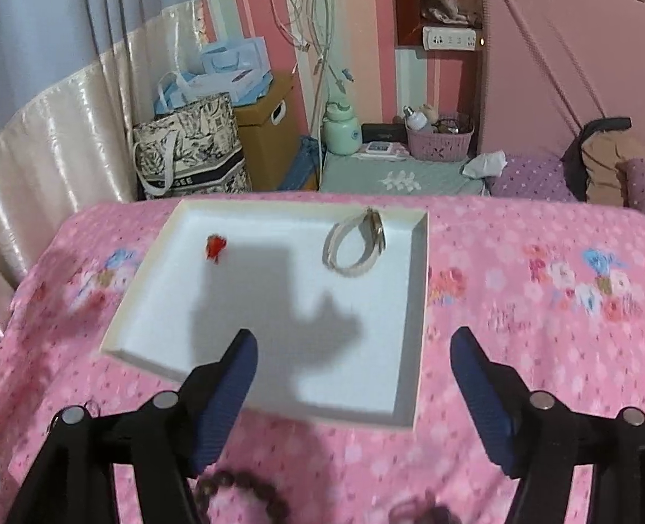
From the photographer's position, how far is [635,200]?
1.817ft

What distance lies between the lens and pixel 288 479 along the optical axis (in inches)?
9.99

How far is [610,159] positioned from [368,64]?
744 mm

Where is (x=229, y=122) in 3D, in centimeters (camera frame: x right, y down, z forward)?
(-21.5, -31.1, 71.5)

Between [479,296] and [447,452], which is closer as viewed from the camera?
[447,452]

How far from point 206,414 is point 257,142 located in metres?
0.830

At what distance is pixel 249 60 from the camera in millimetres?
849

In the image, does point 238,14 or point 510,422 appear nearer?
point 510,422

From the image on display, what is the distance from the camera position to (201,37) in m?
0.852

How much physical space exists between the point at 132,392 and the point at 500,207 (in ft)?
1.613

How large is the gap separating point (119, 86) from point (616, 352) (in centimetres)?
90.6

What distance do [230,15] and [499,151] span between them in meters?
0.864

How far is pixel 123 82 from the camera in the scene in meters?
0.562

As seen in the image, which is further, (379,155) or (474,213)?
(379,155)

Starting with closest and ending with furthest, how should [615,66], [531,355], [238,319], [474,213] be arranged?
[531,355]
[238,319]
[474,213]
[615,66]

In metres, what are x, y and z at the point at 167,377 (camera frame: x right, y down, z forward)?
(-0.166, 0.124, 0.326)

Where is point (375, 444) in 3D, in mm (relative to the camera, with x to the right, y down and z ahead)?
(42, 157, 263)

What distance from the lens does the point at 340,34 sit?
806mm

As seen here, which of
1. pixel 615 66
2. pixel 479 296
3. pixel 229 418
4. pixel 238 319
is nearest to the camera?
pixel 229 418

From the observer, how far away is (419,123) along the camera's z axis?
0.888 m

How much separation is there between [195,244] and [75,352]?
0.741 ft

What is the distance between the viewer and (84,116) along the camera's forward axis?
47.5 cm

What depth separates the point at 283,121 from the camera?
941 mm
